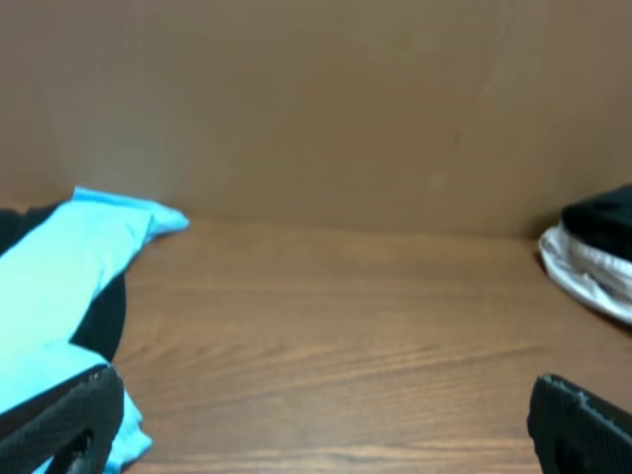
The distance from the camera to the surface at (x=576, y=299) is 0.662 meters.
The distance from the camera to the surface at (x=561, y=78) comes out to 0.592 meters.
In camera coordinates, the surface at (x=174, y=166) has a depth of 0.599 meters.
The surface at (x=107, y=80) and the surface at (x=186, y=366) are 0.347 meters apart.
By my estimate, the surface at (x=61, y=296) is 0.445 meters from the camera.
